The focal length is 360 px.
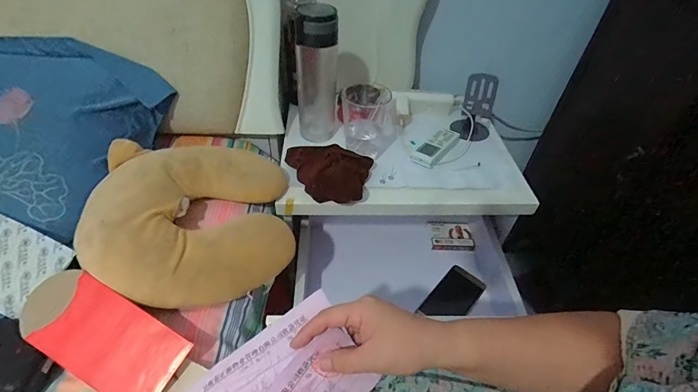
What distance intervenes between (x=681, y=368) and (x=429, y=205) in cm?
38.7

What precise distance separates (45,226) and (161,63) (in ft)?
1.028

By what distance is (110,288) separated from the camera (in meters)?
0.417

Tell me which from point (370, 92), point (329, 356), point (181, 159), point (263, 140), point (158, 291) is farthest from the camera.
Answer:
point (263, 140)

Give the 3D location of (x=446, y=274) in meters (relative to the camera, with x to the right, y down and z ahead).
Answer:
(0.199, 0.159, 0.730)

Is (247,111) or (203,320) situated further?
(247,111)

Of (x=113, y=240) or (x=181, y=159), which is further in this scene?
(x=181, y=159)

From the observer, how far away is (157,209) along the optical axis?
48.1 centimetres

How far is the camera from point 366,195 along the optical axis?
620 mm

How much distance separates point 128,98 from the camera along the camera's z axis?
1.896 feet

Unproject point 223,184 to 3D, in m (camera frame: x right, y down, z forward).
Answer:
(-0.197, -0.018, 0.560)

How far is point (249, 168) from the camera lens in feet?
1.915

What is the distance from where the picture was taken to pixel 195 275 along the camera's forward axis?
437 millimetres

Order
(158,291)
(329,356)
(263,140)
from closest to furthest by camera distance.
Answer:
(329,356) → (158,291) → (263,140)

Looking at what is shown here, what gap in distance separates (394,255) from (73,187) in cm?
55.3

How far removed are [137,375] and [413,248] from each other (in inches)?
20.71

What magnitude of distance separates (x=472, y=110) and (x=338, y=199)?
1.178 ft

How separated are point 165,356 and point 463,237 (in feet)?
1.986

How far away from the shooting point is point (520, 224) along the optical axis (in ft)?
2.231

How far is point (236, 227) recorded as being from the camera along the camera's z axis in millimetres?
500

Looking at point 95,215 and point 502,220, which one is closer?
point 95,215

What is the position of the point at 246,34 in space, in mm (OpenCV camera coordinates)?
(-176, -276, 613)

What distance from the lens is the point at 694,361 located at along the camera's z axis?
0.248 meters
